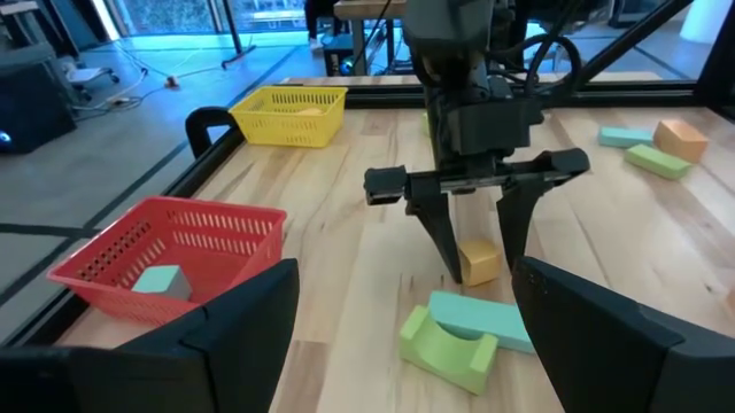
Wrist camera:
If a tool sits on the left side of the light blue block at (471, 317) in the camera's view and pushes it sideways, will the light blue block at (471, 317) move away from the gripper?
yes

To approach the lime green arch-shaped block at (455, 357) from its side facing away from the gripper, should you come in from the left or right, in the camera's view?
right

